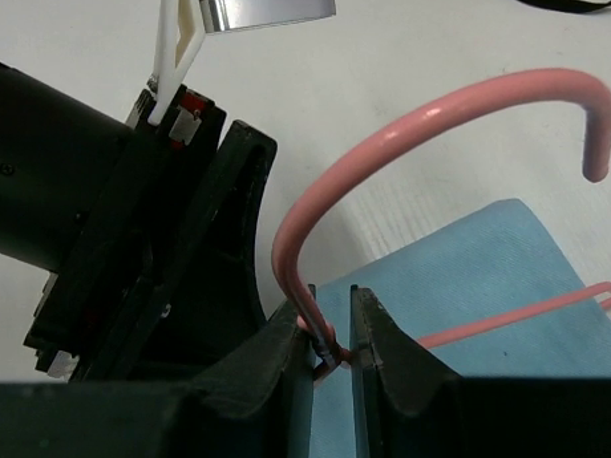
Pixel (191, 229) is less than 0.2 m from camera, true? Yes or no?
Yes.
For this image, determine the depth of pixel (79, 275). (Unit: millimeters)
About 156 mm.
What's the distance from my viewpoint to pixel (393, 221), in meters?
About 0.308 m.
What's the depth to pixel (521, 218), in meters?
About 0.279 m.
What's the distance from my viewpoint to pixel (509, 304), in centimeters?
About 26.5 cm.
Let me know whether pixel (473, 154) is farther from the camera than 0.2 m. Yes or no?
Yes.
